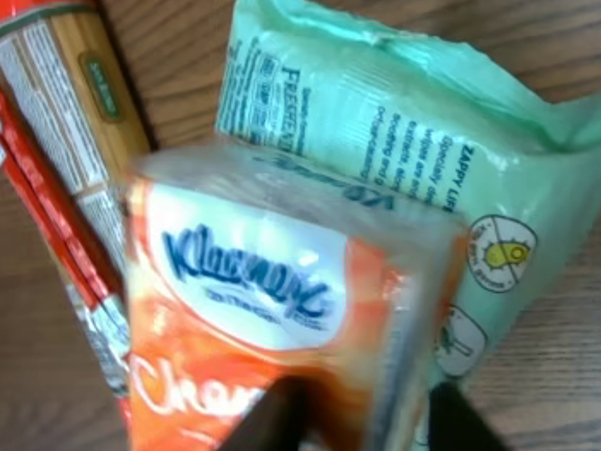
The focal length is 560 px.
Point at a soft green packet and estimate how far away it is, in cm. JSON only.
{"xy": [370, 96], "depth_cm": 8.9}
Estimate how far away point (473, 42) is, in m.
0.19
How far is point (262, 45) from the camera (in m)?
0.10
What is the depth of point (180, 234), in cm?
8.5
